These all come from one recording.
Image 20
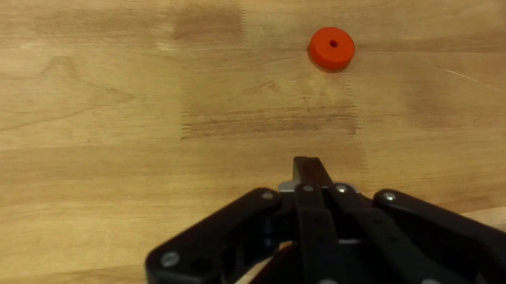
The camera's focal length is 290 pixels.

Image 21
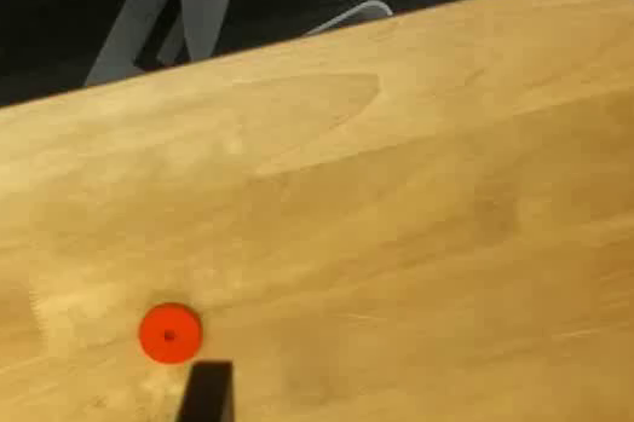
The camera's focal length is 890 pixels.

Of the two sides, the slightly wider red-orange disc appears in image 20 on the right.
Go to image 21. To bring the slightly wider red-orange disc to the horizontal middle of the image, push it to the right.
